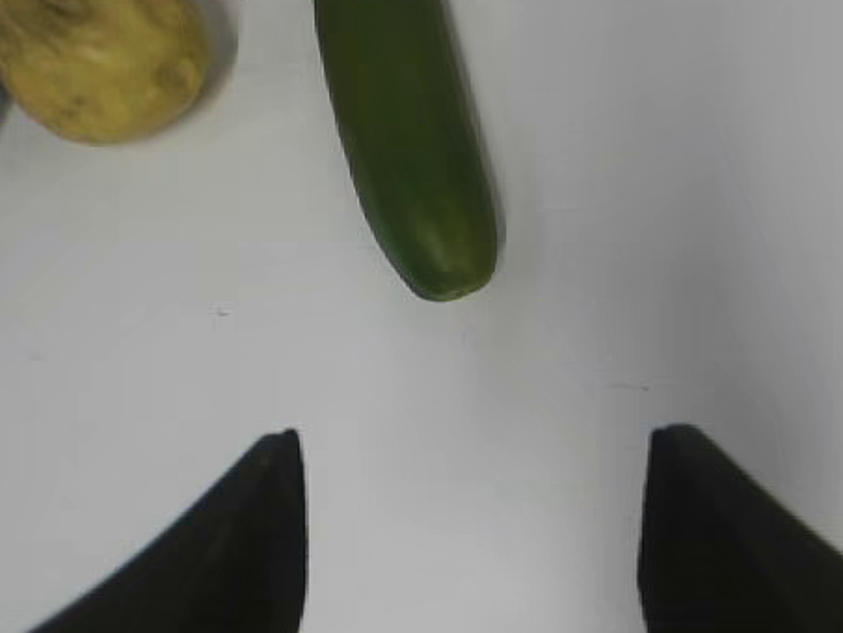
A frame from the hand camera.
[INFO] remaining stroke from the jaw tips to the yellow pear (centimeters): 23
[INFO] jaws-to-cucumber translation (centimeters; count left and up and forward as positive): (3, 2, 24)
[INFO] the yellow pear left/right of gripper: left
